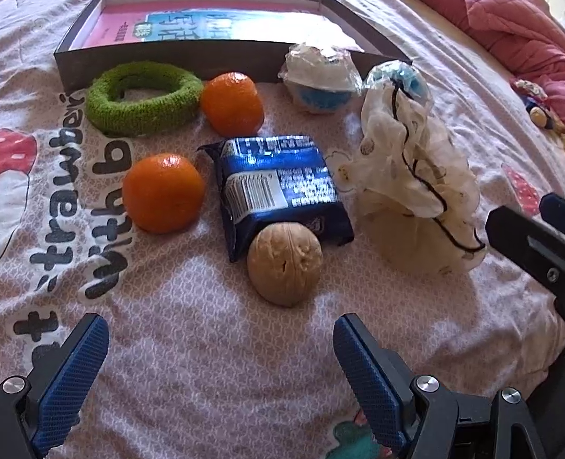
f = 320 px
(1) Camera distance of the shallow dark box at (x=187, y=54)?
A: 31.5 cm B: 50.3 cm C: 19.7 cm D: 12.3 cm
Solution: C
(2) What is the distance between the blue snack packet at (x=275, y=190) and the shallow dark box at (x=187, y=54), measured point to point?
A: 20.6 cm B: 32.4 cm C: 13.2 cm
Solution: C
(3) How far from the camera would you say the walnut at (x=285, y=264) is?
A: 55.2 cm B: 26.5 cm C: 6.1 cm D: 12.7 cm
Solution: D
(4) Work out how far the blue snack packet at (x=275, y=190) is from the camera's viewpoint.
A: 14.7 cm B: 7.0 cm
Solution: A
